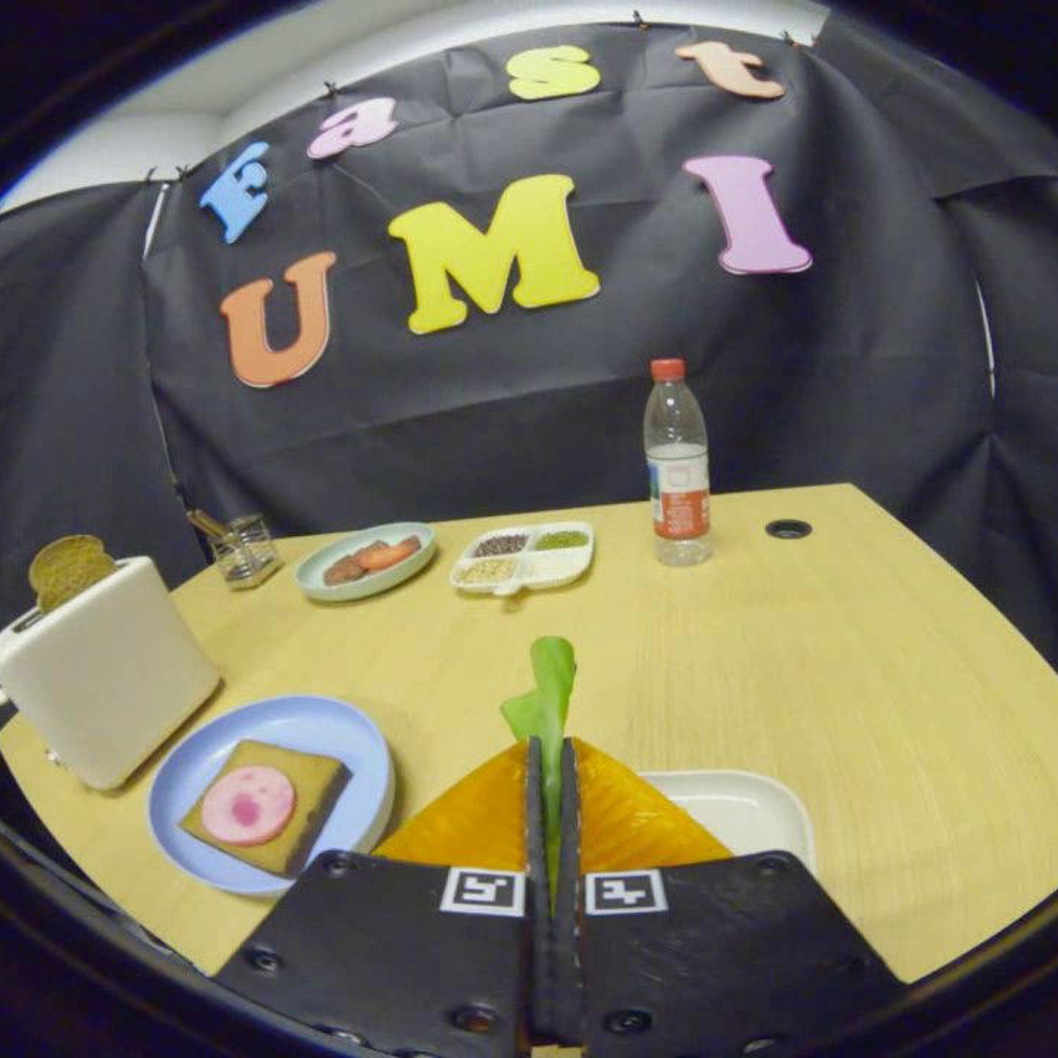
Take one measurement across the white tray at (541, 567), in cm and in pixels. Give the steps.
Actual size ≈ 17.7 cm
Edges: (450, 572), (594, 545)
Size in the image = √((594 - 450)² + (572 - 545)²) = 147 px
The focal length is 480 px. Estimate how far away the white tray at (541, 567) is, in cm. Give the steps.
Depth = focal length × actual size / size in the image = 480 × 17.7 / 147 = 57.8 cm
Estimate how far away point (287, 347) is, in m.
0.793
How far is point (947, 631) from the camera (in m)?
0.295
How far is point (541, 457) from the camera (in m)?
0.837
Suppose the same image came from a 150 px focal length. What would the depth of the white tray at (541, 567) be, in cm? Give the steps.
Depth = focal length × actual size / size in the image = 150 × 17.7 / 147 = 18.1 cm
